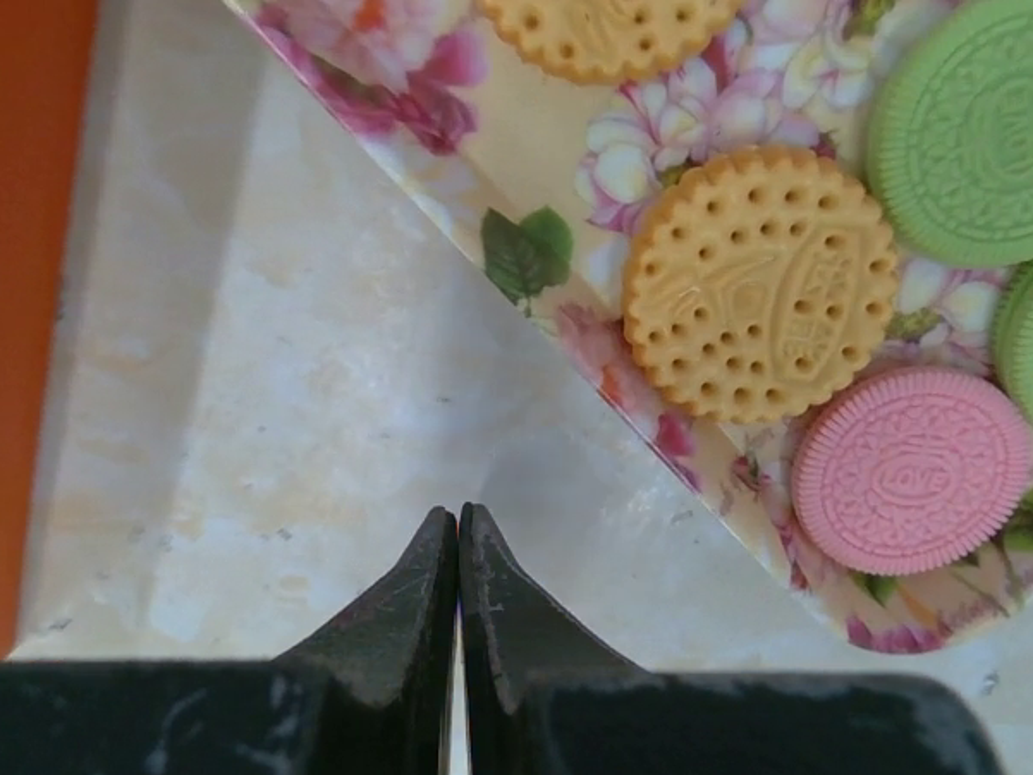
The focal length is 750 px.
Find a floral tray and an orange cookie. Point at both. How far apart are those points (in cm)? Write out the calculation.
Floral tray: pixel (531, 158), depth ≈ 13.6 cm
Orange cookie: pixel (760, 284), depth ≈ 13.0 cm
Offset across the image ≈ 4.6 cm
Depth offset = 13.6 − 13.0 = 0.6 cm
Straight-line distance = √(offset across the image² + depth offset²) = √(4.6² + 0.6²) = 4.6 cm
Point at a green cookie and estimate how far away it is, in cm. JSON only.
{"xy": [1023, 98], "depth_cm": 12.0}
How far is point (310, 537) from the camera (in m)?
0.167
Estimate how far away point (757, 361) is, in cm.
13.5
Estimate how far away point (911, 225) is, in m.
0.127
